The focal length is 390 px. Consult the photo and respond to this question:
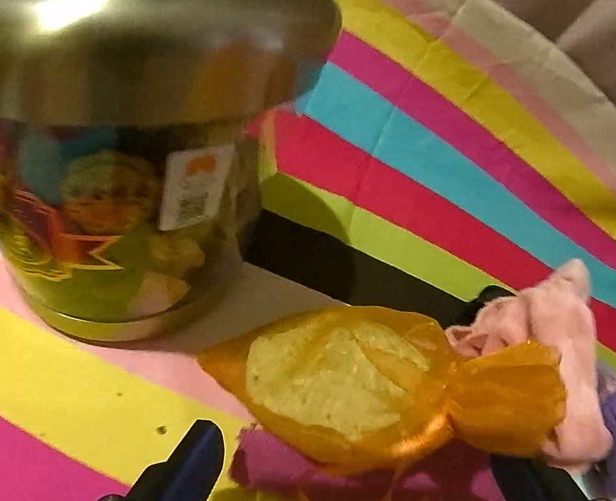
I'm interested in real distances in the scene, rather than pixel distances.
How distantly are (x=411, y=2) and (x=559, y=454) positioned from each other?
0.377 m

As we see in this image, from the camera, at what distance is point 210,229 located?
0.444 ft

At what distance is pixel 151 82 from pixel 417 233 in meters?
0.237

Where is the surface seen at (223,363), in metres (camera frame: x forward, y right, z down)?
(0.159, -0.036, 0.047)

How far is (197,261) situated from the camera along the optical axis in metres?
0.147

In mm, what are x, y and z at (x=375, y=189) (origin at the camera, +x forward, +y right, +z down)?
(299, 51, -48)

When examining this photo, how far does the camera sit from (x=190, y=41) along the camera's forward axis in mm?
80

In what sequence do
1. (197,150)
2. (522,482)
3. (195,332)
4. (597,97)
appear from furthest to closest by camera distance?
(597,97) > (195,332) > (197,150) > (522,482)

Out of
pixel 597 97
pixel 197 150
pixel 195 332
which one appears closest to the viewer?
pixel 197 150

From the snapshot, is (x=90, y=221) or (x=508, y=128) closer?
(x=90, y=221)

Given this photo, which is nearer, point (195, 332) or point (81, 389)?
point (81, 389)

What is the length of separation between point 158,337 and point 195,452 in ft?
0.291

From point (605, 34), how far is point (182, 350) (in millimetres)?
460

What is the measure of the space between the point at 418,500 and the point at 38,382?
0.185m

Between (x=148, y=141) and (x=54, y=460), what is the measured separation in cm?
12.7

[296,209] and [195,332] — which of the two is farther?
[296,209]

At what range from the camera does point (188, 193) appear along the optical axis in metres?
0.111

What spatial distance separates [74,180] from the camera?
0.090 meters

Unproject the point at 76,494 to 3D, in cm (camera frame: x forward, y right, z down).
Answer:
(11.3, -9.6, 8.8)

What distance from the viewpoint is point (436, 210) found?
12.44 inches

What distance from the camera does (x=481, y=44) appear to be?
32.2 centimetres

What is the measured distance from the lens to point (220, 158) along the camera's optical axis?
10.8 cm

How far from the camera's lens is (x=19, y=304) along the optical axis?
15.2 centimetres
